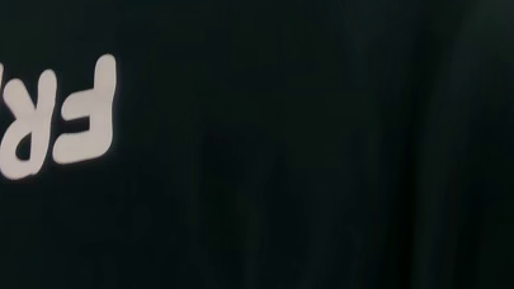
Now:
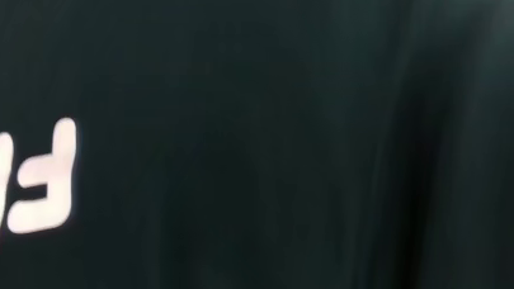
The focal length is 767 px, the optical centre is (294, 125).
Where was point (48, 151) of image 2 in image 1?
[90, 86]
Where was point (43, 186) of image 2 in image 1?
[86, 119]
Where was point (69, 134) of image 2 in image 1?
[109, 70]
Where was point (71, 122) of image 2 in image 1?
[112, 58]
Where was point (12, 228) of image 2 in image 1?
[56, 160]
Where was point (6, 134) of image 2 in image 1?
[51, 71]
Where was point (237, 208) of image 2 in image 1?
[269, 135]
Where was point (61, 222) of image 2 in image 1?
[103, 152]
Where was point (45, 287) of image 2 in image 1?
[89, 212]
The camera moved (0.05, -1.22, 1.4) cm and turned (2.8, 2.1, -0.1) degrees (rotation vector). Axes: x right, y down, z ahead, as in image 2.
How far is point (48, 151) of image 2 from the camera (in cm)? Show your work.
Same point in image 1: (90, 86)
Lens distortion: small
With the camera's turn undone = (90, 86) rotated by (-2.8, -2.1, 0.1) degrees = (60, 123)
Shift in y = 123 - 151 = -28 px
Pixels from centre = 123 - 125 = -2 px
Depth = (focal length · move down - pixels from centre · move ahead) / shift = (767 · (-1.22) - (-2) · 1.4) / (-28) = (-935.74 - (-2.8)) / (-28) = -932.94 / (-28) = 33.3 cm
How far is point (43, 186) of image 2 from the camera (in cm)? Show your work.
Same point in image 1: (86, 119)
Lens distortion: small
With the camera's turn undone = (86, 119) rotated by (-2.8, -2.1, 0.1) degrees = (55, 156)
Shift in y = 156 - 186 = -30 px
Pixels from centre = 156 - 125 = 31 px
Depth = (focal length · move down - pixels from centre · move ahead) / shift = (767 · (-1.22) - 31 · 1.4) / (-30) = (-935.74 - 43.4) / (-30) = -979.14 / (-30) = 32.6 cm
